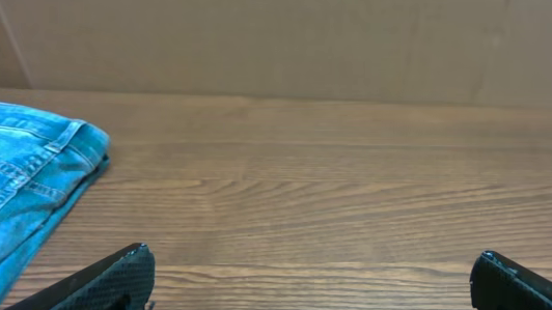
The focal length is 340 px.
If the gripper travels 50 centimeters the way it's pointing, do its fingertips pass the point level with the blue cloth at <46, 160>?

Yes.

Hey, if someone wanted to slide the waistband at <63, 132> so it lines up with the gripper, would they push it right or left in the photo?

Right.

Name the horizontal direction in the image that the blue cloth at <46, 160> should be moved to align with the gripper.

Right.

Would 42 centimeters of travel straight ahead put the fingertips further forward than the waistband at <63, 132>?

Yes.

